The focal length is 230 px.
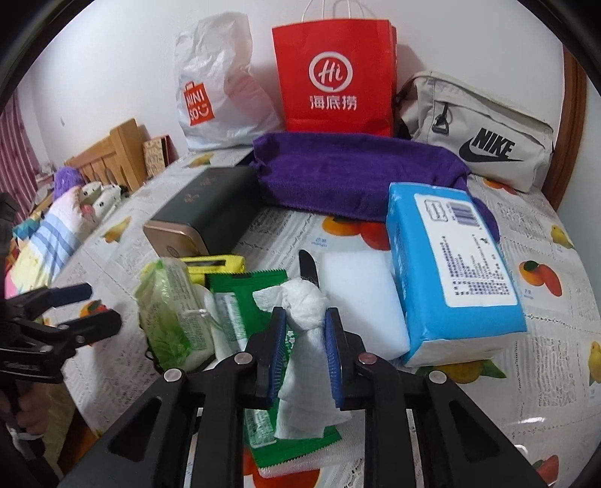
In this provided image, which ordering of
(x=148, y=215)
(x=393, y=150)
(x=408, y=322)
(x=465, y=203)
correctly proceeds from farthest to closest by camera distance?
(x=393, y=150) > (x=148, y=215) > (x=465, y=203) > (x=408, y=322)

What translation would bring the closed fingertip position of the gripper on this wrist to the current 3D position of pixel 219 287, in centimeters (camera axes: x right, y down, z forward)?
(-5.6, -1.6, 1.0)

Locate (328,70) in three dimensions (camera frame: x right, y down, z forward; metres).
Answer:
(0.044, -0.344, 0.328)

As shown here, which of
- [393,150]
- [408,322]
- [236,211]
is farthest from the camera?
[393,150]

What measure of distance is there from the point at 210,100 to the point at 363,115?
0.31m

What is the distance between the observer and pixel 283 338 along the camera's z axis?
0.10 metres

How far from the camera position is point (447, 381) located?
2.30 inches

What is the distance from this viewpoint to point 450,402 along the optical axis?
0.164 feet

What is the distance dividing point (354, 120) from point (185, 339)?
44.3 cm

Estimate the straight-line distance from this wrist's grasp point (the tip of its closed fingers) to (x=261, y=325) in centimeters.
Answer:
2.9

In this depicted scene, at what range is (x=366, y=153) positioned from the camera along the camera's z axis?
378mm

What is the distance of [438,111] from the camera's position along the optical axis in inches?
12.32

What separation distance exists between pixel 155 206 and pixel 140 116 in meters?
0.72

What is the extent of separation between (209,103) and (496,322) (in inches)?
21.26

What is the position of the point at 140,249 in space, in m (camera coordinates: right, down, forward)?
(-0.224, -0.007, 0.257)

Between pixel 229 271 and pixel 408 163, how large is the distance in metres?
0.34

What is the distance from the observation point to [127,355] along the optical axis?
155 mm

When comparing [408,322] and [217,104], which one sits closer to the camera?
[408,322]

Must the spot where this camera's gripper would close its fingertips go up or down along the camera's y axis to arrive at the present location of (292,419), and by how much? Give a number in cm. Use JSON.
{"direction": "down", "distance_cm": 4.1}

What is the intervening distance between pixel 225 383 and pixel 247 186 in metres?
0.21

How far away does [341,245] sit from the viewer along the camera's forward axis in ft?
0.77

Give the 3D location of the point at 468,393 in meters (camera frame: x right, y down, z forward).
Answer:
(0.121, 0.103, 0.117)

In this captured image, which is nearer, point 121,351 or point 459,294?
point 459,294

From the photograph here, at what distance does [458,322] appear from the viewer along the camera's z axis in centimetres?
10.6

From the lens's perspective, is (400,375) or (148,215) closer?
(400,375)

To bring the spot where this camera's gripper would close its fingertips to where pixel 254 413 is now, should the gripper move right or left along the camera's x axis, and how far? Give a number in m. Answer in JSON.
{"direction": "left", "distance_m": 0.029}

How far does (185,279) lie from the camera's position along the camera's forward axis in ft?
0.46
